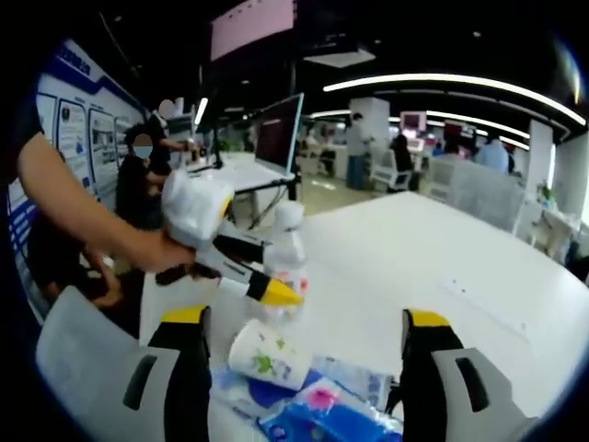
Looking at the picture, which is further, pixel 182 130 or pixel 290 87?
pixel 182 130

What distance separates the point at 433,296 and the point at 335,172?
165.93 inches

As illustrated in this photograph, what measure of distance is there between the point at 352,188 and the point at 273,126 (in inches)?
122.50

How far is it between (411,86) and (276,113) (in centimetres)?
524.4

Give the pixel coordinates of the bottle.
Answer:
[285,263]

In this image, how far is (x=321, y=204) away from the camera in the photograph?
9.593 feet

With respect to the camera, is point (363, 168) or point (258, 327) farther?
point (363, 168)

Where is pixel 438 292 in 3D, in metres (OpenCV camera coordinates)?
(0.276, 0.139, 0.311)

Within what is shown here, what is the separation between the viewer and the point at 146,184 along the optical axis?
111.2cm

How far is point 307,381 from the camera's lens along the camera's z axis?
0.183 meters

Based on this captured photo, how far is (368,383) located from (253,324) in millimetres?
163

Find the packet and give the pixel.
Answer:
[322, 414]

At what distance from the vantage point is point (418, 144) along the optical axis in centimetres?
268.8

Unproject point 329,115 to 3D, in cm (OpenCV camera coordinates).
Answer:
(72.9, -308.9, 490.9)

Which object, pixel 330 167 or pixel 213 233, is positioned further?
pixel 330 167

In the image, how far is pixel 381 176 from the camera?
269.6 centimetres

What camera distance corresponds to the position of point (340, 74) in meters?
3.751

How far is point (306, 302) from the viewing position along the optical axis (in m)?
0.324

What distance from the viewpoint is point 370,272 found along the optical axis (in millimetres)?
391

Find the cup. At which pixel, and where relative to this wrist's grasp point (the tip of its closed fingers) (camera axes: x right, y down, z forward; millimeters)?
(269, 354), offset (-47, 81, 41)
